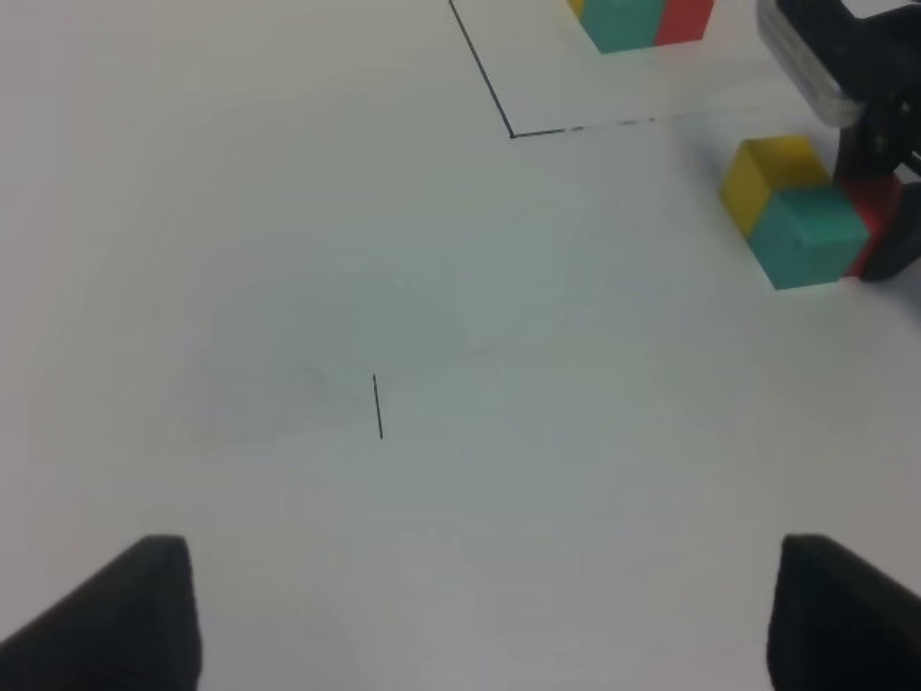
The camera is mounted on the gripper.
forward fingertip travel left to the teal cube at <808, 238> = 342 mm
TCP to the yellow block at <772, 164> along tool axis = 381 mm
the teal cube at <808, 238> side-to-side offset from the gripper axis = 176 mm right
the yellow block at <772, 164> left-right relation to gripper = right
